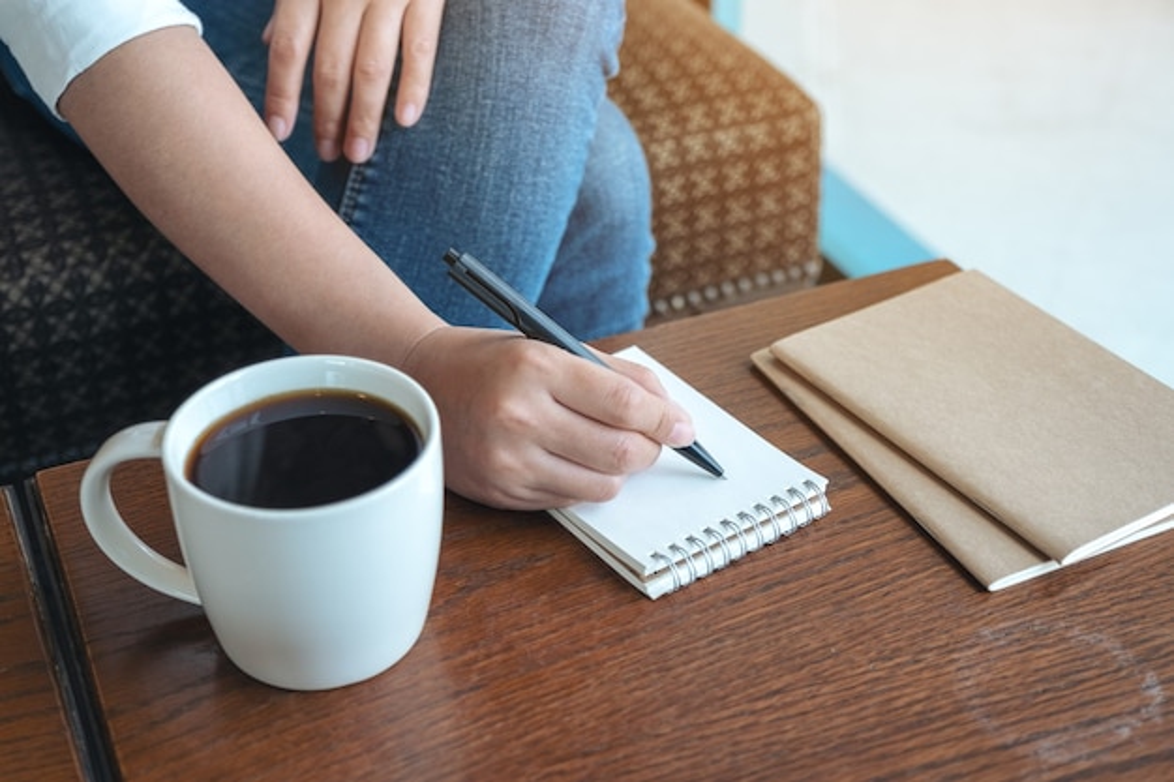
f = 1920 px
the black pen width, estimated	1 cm.
camera depth of the spiral notebook @ (696, 501)	67 cm.
width of the white mug in scene	10 cm.
